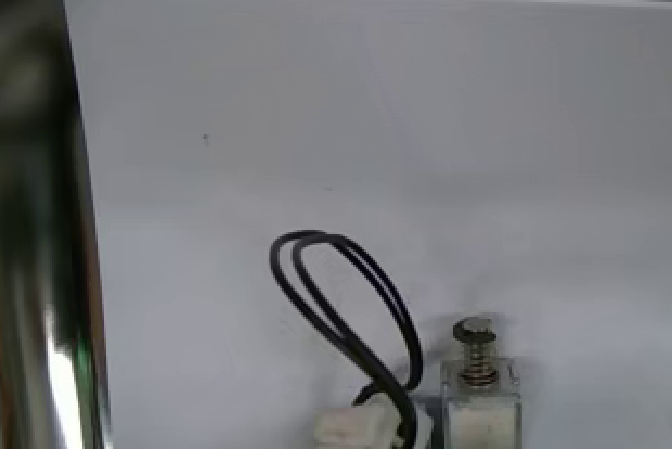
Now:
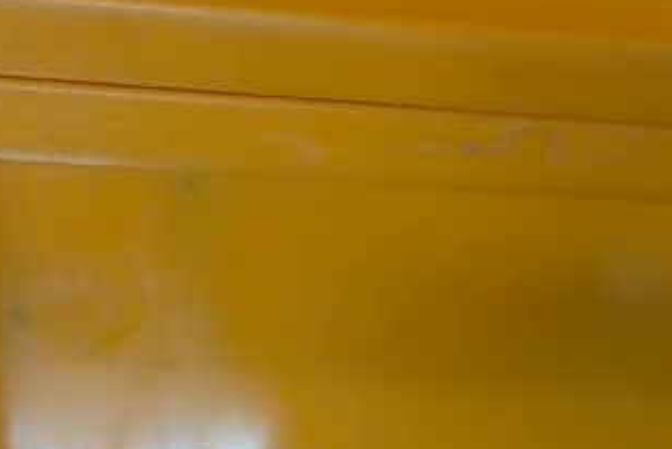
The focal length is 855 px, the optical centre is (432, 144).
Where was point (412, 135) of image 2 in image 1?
out of view
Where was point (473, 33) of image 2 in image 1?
out of view
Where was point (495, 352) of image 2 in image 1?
out of view
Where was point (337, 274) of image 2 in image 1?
out of view
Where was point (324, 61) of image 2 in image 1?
out of view
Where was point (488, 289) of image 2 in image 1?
out of view
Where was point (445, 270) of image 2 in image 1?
out of view
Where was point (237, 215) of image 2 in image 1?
out of view
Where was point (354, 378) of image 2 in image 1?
out of view
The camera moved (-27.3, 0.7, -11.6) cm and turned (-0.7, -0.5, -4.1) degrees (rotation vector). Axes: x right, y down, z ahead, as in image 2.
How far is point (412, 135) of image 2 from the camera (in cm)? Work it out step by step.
Same point in image 1: out of view, so can't triangulate
Depth by eye ≈ 15.1 cm
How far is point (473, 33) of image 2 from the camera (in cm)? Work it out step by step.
Same point in image 1: out of view, so can't triangulate
Depth by eye ≈ 14.6 cm
